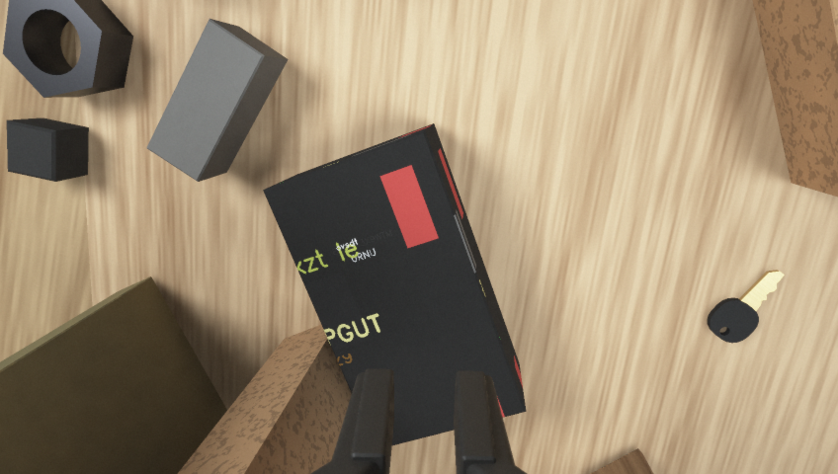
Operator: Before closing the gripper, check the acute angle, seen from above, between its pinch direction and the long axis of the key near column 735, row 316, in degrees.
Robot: 56°
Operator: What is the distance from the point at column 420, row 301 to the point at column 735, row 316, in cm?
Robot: 13.6 cm
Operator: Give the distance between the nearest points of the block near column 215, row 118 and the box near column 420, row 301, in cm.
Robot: 2.7 cm
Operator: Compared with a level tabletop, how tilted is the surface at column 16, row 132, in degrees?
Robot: 0°
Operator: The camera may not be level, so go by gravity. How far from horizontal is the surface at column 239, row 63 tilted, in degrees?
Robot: 0°
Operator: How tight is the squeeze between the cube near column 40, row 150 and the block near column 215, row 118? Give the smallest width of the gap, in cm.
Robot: 4.2 cm
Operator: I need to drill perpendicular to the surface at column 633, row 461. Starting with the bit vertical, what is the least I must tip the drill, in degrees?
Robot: 68°
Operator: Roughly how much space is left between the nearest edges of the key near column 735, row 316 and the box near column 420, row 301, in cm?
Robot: 8.2 cm
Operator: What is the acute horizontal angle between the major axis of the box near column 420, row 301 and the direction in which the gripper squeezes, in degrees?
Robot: 69°
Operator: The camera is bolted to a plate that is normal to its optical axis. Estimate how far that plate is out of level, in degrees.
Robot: 16°
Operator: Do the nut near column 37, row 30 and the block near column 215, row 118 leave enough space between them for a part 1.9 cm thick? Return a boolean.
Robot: true
